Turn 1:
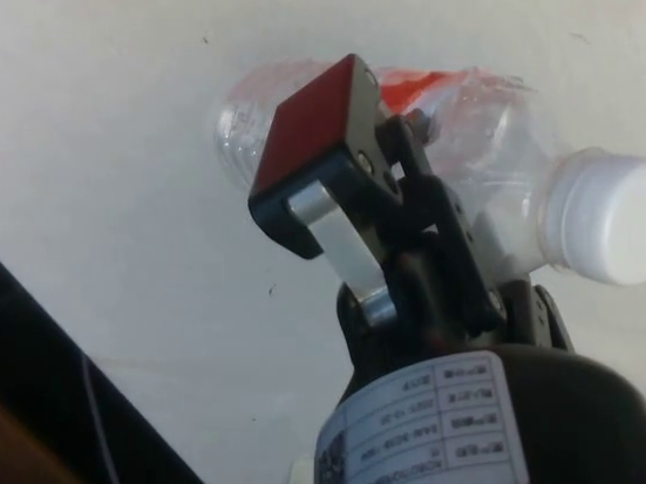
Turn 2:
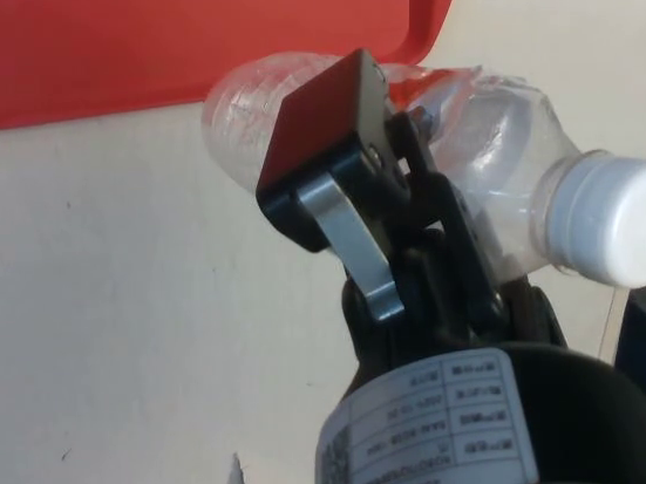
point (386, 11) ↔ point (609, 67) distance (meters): 0.208
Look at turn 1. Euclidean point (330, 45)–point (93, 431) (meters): 0.630
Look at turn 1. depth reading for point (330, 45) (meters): 0.500
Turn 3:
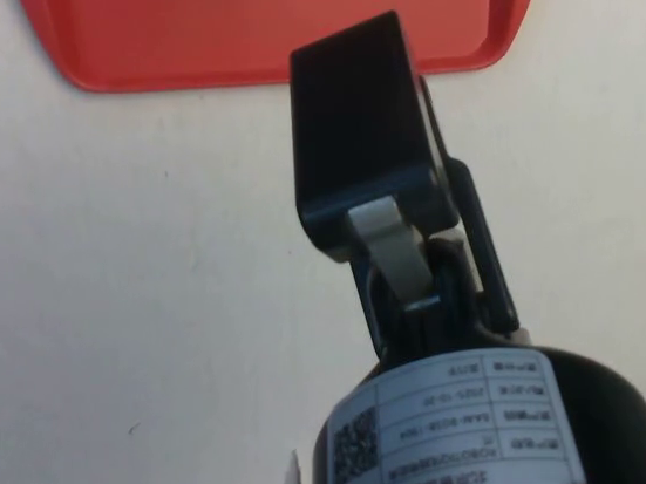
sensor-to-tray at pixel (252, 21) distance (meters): 0.553
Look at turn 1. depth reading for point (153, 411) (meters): 0.809
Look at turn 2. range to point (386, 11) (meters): 0.528
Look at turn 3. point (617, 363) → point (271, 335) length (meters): 0.356
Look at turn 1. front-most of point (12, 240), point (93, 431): point (12, 240)
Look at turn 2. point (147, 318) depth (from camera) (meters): 0.600
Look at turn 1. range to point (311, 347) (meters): 0.714
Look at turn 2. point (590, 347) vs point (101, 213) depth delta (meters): 0.208
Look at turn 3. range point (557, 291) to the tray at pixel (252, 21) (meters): 0.375
